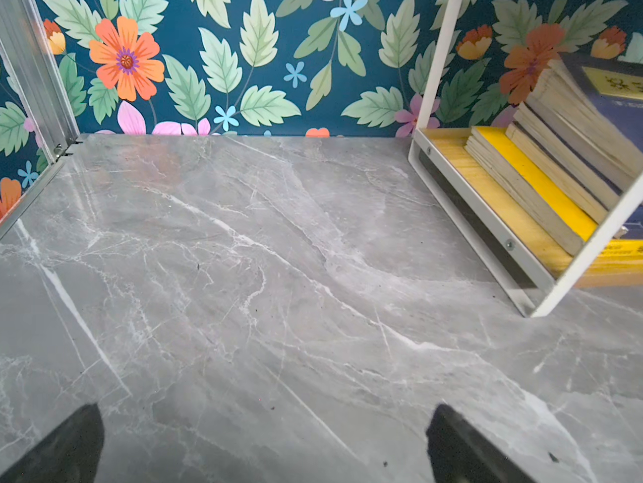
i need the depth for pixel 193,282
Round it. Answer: 9 in
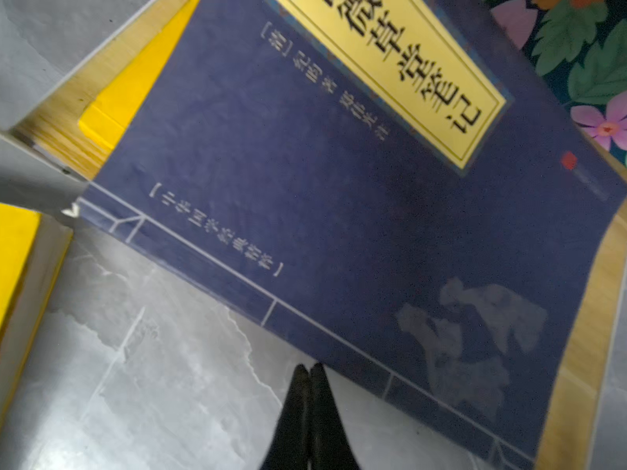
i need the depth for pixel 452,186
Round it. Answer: 4 in
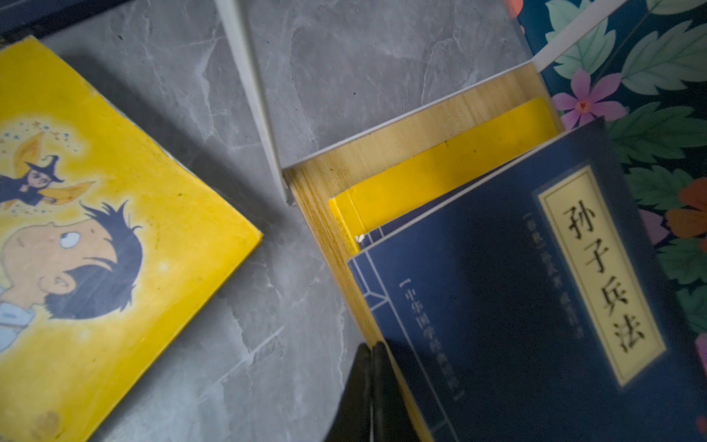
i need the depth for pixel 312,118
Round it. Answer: 7 in
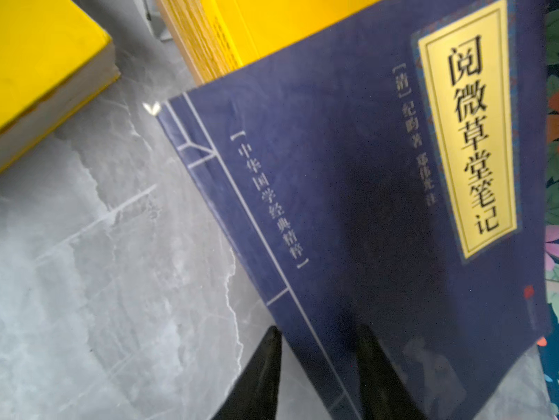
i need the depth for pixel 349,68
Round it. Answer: 3 in
